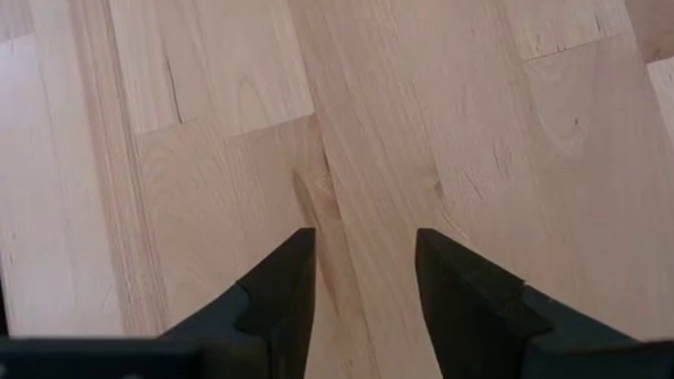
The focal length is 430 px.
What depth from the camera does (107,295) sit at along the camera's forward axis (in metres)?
0.22

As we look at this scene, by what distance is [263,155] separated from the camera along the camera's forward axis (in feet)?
0.67

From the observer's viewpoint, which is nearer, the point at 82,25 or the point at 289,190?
the point at 289,190

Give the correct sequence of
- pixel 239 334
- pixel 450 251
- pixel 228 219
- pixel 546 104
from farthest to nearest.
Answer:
pixel 228 219 → pixel 546 104 → pixel 450 251 → pixel 239 334

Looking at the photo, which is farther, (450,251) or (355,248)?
(355,248)

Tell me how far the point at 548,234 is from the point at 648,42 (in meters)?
0.09

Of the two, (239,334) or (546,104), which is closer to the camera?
(239,334)

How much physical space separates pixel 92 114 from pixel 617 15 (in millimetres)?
252

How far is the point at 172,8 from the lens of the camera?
8.35 inches

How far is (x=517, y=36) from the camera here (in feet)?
0.61

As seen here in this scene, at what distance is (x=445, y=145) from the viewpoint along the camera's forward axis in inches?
7.45

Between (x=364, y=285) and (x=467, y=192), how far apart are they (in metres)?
0.06

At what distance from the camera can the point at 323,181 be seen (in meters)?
0.20

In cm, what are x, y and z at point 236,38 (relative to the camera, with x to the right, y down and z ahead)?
(-4.9, -7.4, 20.6)

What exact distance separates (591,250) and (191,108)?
0.19 metres

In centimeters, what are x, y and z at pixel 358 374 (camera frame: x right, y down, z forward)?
(0.9, 8.3, 19.5)

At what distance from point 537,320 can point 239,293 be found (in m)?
0.04

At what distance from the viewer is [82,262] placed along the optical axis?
0.22m

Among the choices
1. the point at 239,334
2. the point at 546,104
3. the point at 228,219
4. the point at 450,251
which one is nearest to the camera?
the point at 239,334

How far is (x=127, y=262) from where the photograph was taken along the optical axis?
214 mm

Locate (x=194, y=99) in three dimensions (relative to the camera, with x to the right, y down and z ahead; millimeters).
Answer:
(-71, -45, 209)

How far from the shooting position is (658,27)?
0.17 m
